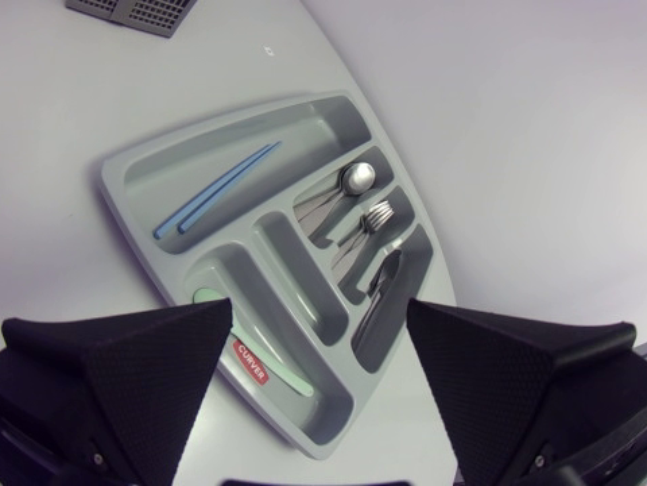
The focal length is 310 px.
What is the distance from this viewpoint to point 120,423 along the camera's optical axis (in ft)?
0.132

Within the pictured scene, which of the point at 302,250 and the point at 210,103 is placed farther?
the point at 210,103

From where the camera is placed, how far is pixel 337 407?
0.256 metres

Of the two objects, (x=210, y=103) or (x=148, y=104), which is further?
(x=210, y=103)

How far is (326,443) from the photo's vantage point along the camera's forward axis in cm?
22.0

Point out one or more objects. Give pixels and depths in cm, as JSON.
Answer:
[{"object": "knife", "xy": [379, 299], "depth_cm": 39.1}]

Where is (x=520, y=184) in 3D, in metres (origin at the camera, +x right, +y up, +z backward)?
(0.418, 0.119, -0.543)

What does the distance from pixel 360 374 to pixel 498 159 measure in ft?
1.719

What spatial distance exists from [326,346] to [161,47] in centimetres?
34.6

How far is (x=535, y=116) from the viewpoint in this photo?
0.466 meters

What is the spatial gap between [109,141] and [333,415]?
0.304m

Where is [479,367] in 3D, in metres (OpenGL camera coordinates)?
(0.037, -0.030, -0.062)

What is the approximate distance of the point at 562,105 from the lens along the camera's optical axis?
42.2 cm

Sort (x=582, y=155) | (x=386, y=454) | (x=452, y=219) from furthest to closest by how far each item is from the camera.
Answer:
(x=452, y=219) → (x=582, y=155) → (x=386, y=454)

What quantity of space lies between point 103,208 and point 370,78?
60.5 cm

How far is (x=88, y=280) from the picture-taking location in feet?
0.519

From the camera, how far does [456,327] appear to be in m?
0.074

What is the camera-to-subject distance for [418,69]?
546 mm
